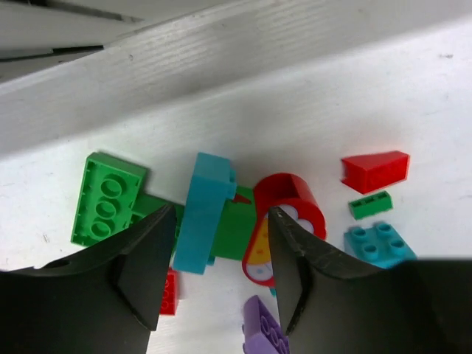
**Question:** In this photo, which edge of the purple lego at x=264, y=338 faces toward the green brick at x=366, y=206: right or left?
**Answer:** right

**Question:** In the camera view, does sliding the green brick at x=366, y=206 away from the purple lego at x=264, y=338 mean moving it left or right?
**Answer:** right

